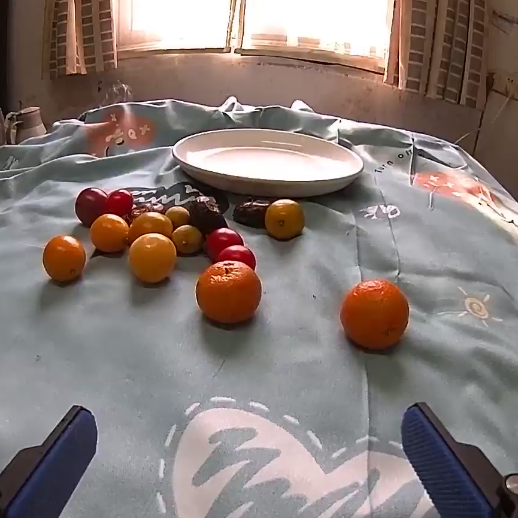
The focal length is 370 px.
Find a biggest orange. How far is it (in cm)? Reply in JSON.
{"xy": [373, 308], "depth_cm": 21.8}
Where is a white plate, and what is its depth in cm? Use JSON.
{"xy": [250, 161], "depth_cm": 49.8}
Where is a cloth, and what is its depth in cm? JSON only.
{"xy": [250, 513], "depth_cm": 13.8}
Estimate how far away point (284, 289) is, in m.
0.277
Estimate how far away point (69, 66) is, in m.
0.982
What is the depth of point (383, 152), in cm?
55.1
